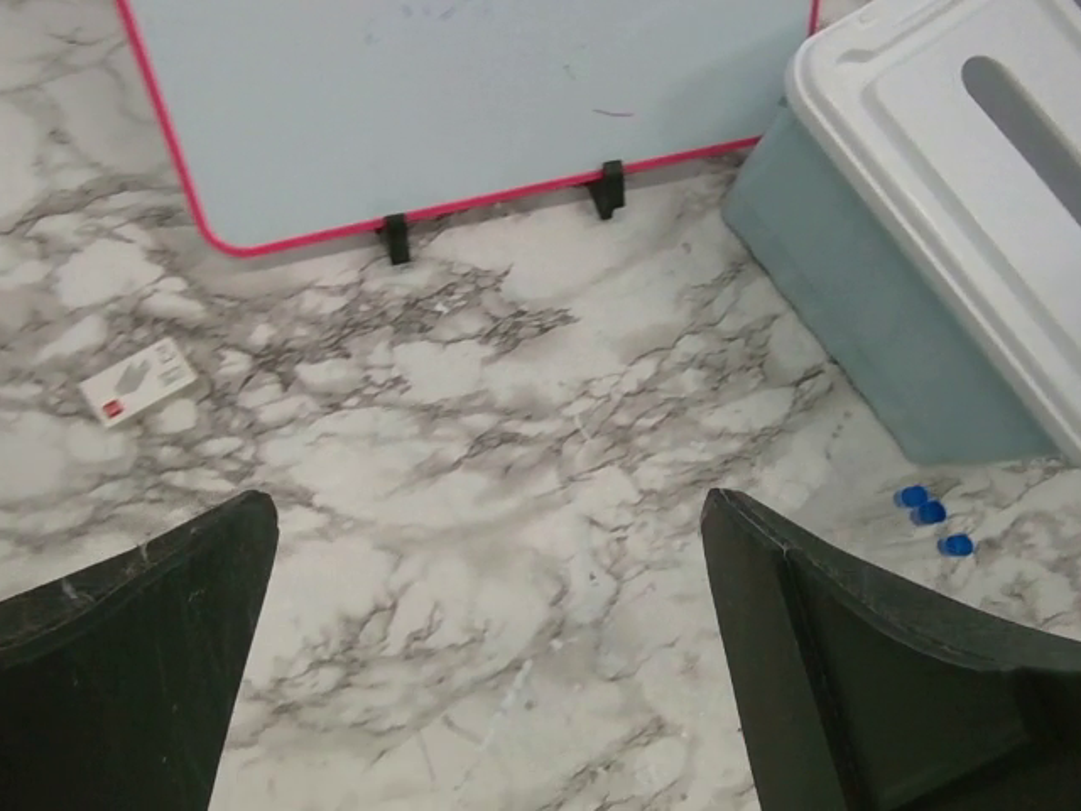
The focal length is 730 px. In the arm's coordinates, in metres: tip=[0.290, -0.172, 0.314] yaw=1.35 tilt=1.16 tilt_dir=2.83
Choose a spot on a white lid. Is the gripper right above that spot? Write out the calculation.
White lid: pixel (931, 75)
Where the gripper would land: (405, 585)
Gap right in the image ≈ 0.270 m
Gap up in the image ≈ 0.271 m
Image right, in the arm's axes = (cos(yaw), sin(yaw)) = (cos(1.35), sin(1.35)) = (0.219, 0.976)
Image up, in the arm's axes = (-sin(yaw), cos(yaw)) = (-0.976, 0.219)
Move = gap right · image right + gap up · image up = 0.270 · (0.219, 0.976) + 0.271 · (-0.976, 0.219) = (-0.205, 0.323) m
New position = tip + move = (0.290, -0.172) + (-0.205, 0.323) = (0.085, 0.151) m
Length of the move = √((-0.205)² + 0.323²) = 0.383 m
Lined up (within 0.02 m)? 0.383 ≥ 0.02, so no
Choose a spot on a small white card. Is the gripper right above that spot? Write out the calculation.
Small white card: pixel (151, 375)
Where the gripper would land: (405, 585)
Gap right in the image ≈ -0.147 m
Gap up in the image ≈ 0.112 m
Image right, in the arm's axes = (cos(yaw), sin(yaw)) = (cos(1.35), sin(1.35)) = (0.219, 0.976)
Image up, in the arm's axes = (-sin(yaw), cos(yaw)) = (-0.976, 0.219)
Move = gap right · image right + gap up · image up = -0.147 · (0.219, 0.976) + 0.112 · (-0.976, 0.219) = (-0.142, -0.119) m
New position = tip + move = (0.290, -0.172) + (-0.142, -0.119) = (0.148, -0.291) m
Length of the move = √((-0.142)² + (-0.119)²) = 0.185 m
Lined up (within 0.02 m)? 0.185 ≥ 0.02, so no
